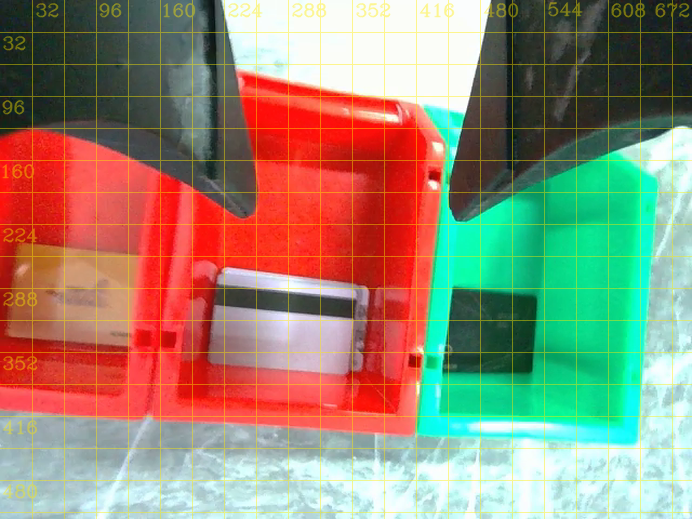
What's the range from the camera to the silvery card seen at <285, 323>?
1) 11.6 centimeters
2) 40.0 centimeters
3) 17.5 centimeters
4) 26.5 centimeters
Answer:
4
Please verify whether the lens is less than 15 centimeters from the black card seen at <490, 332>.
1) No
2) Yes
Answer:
1
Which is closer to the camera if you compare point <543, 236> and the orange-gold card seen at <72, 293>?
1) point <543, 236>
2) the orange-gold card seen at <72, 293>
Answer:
2
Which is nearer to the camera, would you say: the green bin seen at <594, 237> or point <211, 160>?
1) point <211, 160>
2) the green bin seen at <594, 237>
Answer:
1
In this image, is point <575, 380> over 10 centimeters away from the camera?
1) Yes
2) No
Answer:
1
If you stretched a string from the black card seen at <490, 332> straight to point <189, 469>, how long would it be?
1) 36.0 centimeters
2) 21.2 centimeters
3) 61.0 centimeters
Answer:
2
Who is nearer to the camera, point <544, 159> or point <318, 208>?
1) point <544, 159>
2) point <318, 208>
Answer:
1
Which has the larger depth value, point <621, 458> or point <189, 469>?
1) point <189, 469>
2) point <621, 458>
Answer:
2
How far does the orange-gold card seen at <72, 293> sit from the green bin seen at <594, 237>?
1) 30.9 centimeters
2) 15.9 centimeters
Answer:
1
